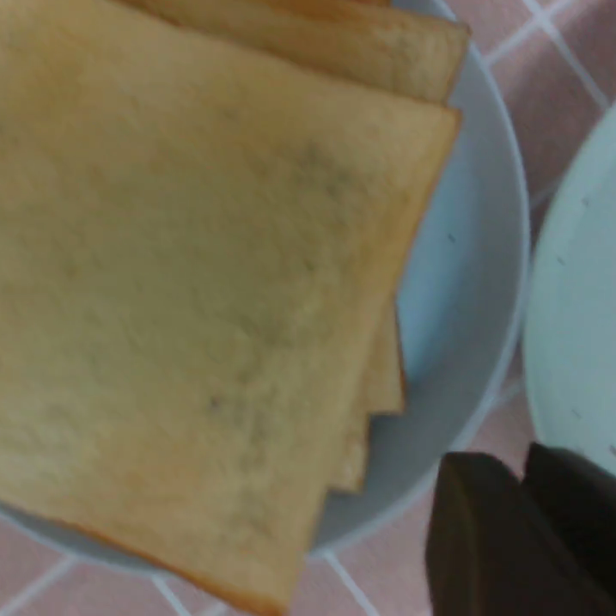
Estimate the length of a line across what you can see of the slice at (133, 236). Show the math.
Actual size: about 12.4 cm
Endpoints: (35, 514), (205, 36)
Size in the image = sqrt((205 - 35)^2 + (514 - 36)^2) = 507 px
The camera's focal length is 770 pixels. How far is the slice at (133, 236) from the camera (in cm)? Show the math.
Distance from the camera = focal length * actual size / size in the image = 770 * 12.4 / 507 = 18.8 cm
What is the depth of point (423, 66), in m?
0.188
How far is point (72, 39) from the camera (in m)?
0.191
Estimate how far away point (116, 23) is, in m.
0.189
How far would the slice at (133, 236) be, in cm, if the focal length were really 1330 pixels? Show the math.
Distance from the camera = focal length * actual size / size in the image = 1330 * 12.4 / 507 = 32.5 cm
